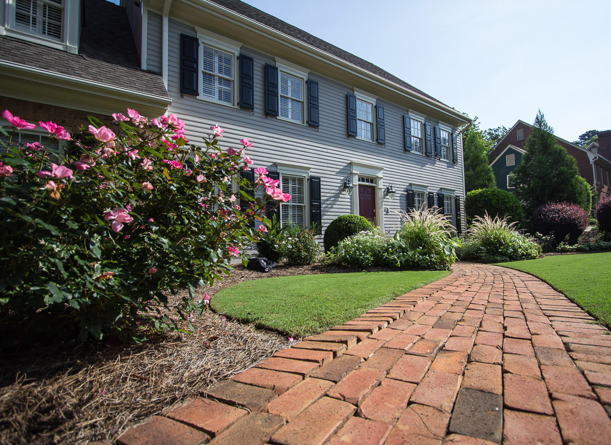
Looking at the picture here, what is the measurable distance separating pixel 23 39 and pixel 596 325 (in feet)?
28.2

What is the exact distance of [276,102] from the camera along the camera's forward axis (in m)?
8.59

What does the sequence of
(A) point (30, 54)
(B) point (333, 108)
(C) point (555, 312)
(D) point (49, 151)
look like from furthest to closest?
1. (B) point (333, 108)
2. (A) point (30, 54)
3. (C) point (555, 312)
4. (D) point (49, 151)

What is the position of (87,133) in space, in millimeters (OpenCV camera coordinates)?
(-1299, -531, 1904)

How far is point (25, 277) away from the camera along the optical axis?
135 cm

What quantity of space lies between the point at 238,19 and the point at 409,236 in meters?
6.40

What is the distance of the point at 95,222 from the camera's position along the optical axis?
148 cm

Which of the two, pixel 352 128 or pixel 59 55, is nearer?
pixel 59 55

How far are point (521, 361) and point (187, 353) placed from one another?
1.74 m

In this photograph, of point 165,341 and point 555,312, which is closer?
point 165,341

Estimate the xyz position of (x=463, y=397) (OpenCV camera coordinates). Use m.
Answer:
(0.63, 0.70, 1.27)

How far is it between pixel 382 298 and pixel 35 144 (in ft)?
9.01

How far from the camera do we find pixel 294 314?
2.52m

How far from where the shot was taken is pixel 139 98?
5957 mm

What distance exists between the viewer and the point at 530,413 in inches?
45.3

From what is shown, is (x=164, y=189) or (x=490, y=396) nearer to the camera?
(x=490, y=396)

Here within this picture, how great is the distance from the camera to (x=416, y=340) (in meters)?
1.92

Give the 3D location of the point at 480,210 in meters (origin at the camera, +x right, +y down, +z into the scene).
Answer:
(7.69, -0.52, 14.02)

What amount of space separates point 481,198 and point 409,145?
4679 millimetres

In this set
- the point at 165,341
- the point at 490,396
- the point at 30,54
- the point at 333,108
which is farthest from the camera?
the point at 333,108

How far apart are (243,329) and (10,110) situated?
5832 millimetres

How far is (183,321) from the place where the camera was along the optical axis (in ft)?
7.38

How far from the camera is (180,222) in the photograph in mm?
1795
